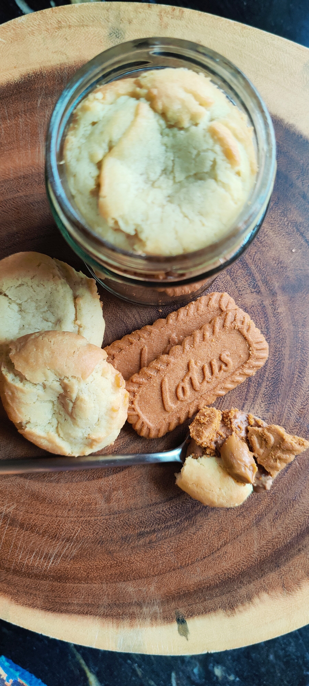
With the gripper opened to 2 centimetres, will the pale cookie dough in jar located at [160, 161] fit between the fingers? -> no
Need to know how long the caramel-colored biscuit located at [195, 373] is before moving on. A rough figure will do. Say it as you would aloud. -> six centimetres
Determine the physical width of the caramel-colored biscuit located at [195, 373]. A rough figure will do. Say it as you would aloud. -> three centimetres
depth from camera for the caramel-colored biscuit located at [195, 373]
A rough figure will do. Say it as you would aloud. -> twenty-two centimetres
